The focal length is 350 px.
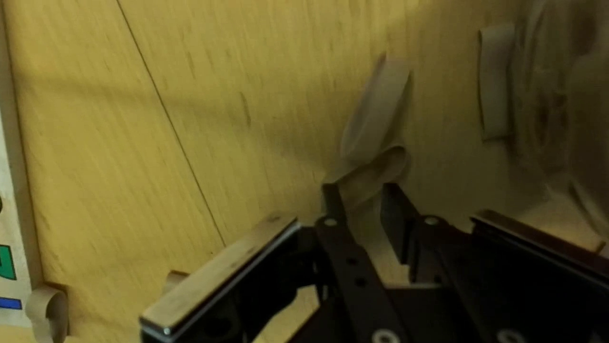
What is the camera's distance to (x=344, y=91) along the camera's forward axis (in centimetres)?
17.4

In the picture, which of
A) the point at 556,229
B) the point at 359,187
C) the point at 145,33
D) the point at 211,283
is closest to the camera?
the point at 211,283

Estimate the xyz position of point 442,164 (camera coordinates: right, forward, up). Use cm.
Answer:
(7.8, 19.8, 0.4)

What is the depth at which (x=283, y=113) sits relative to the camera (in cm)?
17.9

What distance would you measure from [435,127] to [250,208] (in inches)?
4.46

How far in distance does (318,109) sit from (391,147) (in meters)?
0.05

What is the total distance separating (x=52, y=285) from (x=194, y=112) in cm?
16.2

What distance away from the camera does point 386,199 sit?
0.17 m

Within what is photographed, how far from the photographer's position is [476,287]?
84 millimetres

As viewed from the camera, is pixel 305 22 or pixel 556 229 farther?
pixel 556 229

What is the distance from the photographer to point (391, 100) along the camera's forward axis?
6.88 inches

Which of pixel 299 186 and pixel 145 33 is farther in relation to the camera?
pixel 299 186

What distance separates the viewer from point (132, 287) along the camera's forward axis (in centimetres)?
23.4

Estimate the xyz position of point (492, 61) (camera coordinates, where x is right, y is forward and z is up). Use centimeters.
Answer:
(9.0, 16.7, 5.3)

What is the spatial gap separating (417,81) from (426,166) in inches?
1.97

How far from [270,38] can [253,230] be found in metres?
0.09

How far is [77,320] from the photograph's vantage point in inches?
9.77

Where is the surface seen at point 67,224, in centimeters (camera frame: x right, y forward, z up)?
(-14.0, 20.7, -3.1)

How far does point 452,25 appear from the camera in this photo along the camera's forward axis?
0.16 m

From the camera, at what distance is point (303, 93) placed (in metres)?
0.17

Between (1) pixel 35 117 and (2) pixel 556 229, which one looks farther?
(2) pixel 556 229

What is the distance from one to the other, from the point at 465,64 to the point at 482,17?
21mm

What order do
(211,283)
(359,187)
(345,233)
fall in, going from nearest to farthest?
(211,283), (345,233), (359,187)
